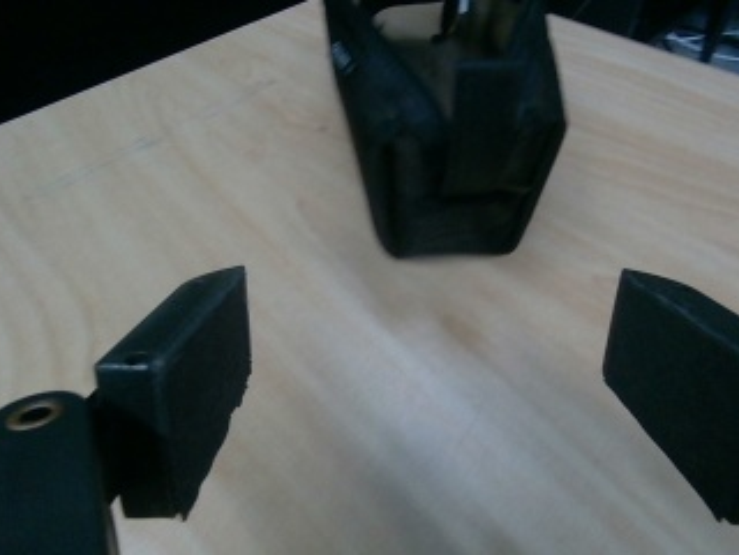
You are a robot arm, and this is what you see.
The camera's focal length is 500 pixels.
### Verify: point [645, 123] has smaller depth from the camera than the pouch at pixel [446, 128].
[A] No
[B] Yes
[A]

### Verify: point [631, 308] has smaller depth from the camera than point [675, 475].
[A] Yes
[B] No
[A]

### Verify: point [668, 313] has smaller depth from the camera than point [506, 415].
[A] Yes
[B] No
[A]

